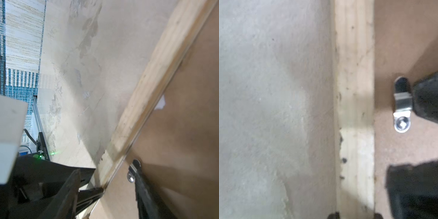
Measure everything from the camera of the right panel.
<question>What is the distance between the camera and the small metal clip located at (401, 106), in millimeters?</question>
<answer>90 mm</answer>
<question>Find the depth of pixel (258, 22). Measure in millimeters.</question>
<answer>88 mm</answer>
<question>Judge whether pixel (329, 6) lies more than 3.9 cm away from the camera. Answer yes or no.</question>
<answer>yes</answer>
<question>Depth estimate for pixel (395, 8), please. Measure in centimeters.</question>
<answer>8.6 cm</answer>
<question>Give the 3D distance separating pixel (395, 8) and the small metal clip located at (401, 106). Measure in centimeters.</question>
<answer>4.1 cm</answer>
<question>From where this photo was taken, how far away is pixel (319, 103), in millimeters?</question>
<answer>95 mm</answer>
